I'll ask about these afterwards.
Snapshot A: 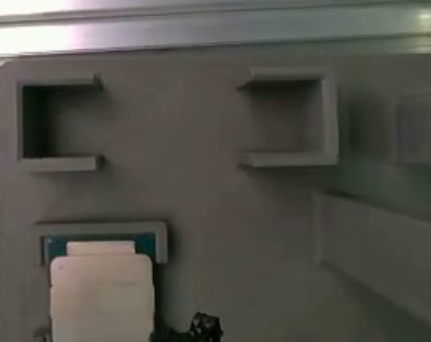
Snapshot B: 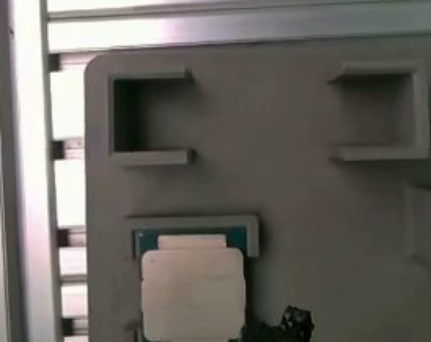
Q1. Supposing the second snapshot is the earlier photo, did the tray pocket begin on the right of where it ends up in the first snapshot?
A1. yes

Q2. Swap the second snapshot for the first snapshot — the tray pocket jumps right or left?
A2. left

